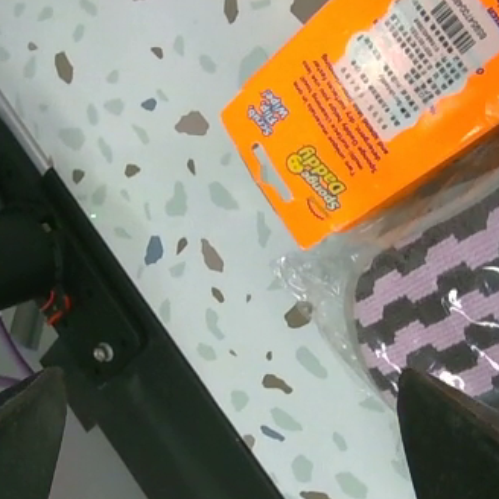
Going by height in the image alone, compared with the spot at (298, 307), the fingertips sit lower.
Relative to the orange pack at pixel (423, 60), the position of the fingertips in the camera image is lower.
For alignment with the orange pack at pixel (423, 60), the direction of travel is right.
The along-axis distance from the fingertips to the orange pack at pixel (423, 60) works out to 0.107 meters.
